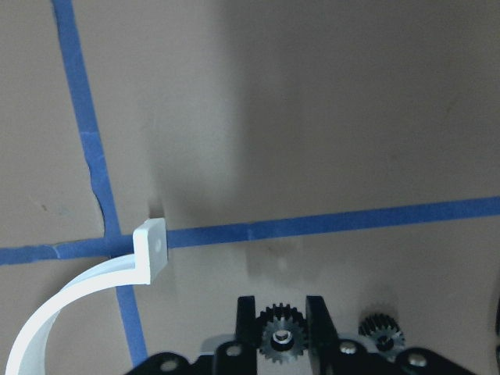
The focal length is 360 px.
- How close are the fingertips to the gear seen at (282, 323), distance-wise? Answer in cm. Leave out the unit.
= 2.2
